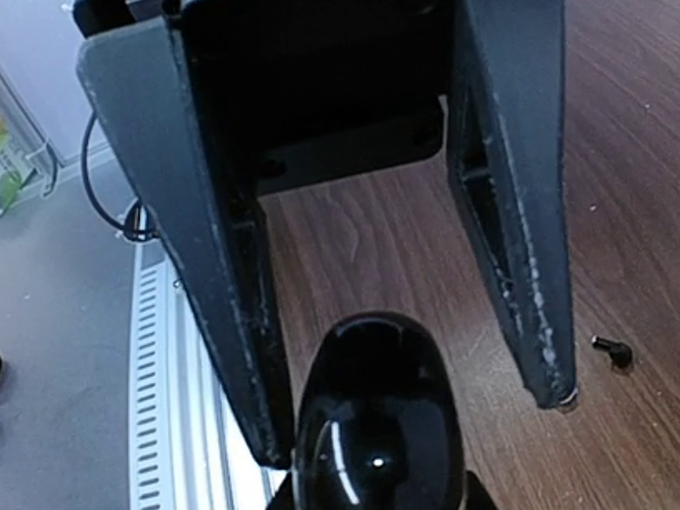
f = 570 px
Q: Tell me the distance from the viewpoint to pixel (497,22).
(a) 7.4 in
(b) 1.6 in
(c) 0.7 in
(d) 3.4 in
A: d
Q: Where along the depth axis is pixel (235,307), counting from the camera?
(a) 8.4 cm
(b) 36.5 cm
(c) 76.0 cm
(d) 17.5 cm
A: a
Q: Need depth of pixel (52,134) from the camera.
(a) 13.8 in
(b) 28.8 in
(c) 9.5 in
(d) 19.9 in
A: b
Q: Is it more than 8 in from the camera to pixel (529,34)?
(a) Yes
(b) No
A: b
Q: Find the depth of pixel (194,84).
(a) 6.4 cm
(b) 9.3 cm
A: b
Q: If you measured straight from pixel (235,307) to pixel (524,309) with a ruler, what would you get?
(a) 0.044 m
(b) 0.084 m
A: a
